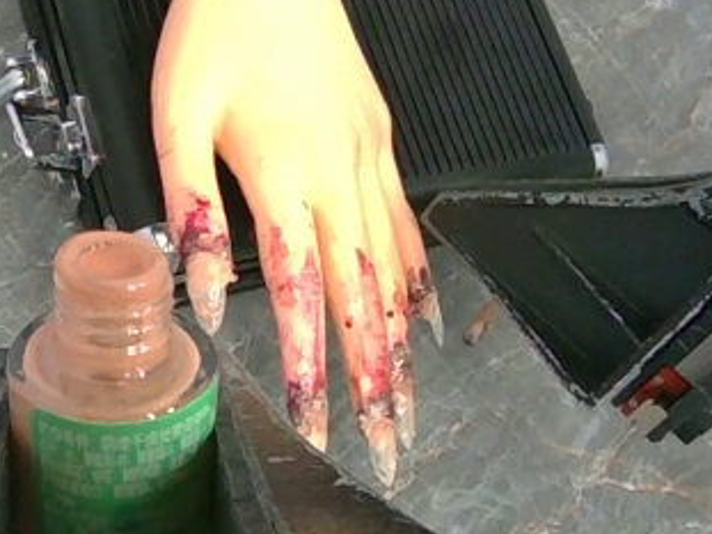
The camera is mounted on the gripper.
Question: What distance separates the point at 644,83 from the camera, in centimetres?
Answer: Maybe 52.6 centimetres.

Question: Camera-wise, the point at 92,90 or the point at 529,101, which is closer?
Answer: That's the point at 92,90.

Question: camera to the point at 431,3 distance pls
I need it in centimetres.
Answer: Roughly 40.9 centimetres from the viewpoint.

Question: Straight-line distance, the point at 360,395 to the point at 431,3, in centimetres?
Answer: Roughly 17.0 centimetres.

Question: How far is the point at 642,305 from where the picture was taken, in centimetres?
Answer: That's 30.5 centimetres.

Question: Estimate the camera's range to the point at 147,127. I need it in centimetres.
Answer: The depth is 33.5 centimetres.

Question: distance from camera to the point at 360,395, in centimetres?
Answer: 32.6 centimetres, roughly.

